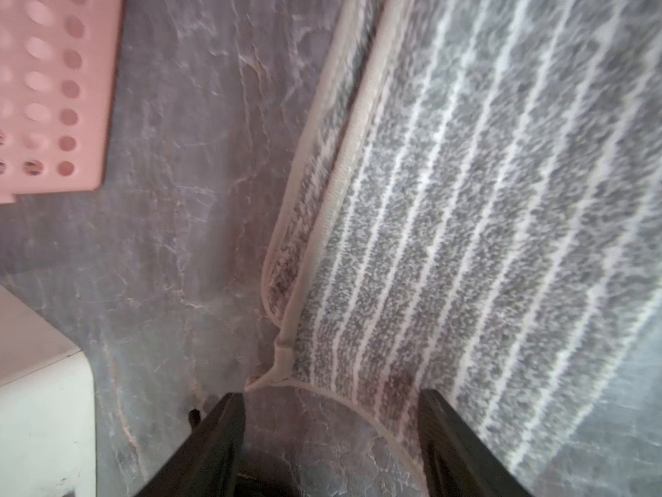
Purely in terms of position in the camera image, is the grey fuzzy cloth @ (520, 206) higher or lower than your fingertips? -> higher
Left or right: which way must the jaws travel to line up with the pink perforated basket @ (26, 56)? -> left
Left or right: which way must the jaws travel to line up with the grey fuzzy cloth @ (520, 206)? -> right
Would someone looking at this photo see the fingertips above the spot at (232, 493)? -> yes
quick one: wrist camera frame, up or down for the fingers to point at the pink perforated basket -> up
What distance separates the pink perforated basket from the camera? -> 13.5 cm
